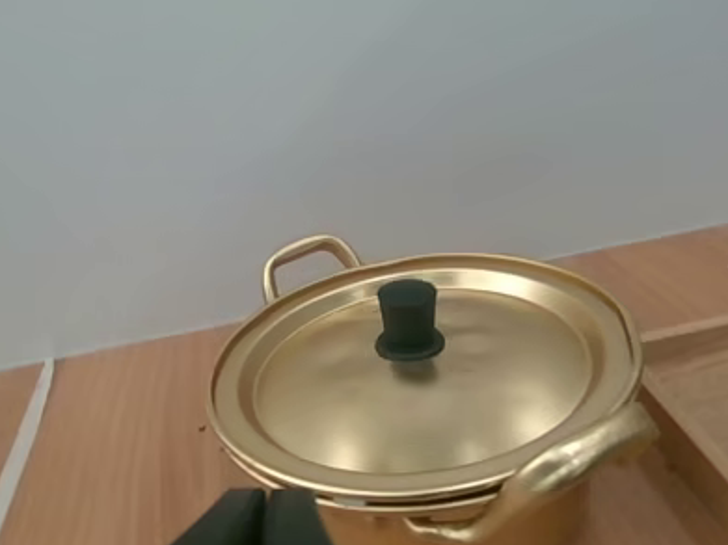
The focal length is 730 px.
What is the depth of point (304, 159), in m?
0.46
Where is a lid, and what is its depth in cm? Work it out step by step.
Pixel: (410, 380)
Opposite edges: (221, 359), (632, 397)
Apparent size = √((632 - 221)² + (397 - 359)²) = 413 px
Actual size ≈ 16.6 cm
Depth = focal length · actual size / apparent size = 730 · 16.6 / 413 = 29.3 cm
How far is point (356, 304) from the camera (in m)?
0.35
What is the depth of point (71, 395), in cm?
45.3
